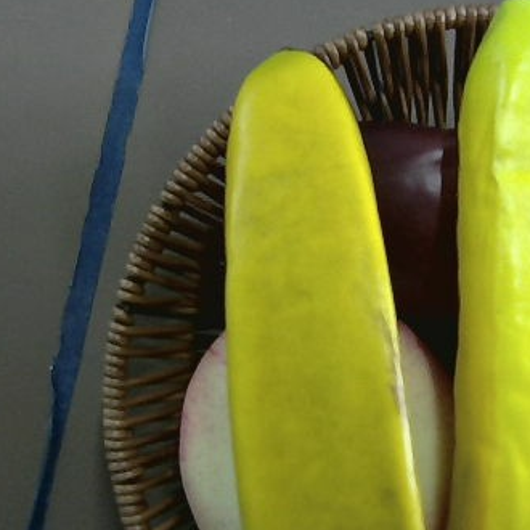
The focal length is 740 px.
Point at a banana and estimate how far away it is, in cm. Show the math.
Location: (326, 484)
Edges: (227, 320), (391, 298)
Size in pixels = sqrt((391 - 227)^2 + (320 - 298)^2) = 165 px
Real size ≈ 3.7 cm
Distance = focal length * real size / size in pixels = 740 * 3.7 / 165 = 16.6 cm
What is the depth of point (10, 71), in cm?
28.5
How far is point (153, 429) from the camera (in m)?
0.235
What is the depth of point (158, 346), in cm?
23.6
